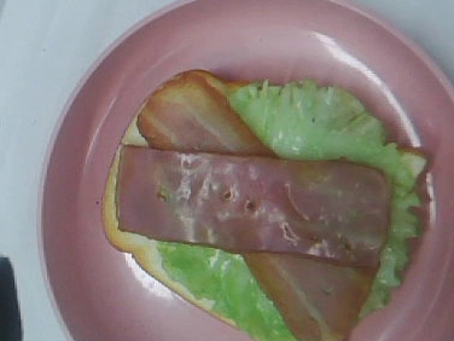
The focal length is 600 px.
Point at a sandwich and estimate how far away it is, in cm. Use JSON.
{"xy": [263, 197], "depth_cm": 26.3}
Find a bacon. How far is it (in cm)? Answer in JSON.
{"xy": [320, 312], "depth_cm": 25.5}
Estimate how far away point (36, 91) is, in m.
0.327
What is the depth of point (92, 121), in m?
0.296
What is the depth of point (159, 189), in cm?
27.5
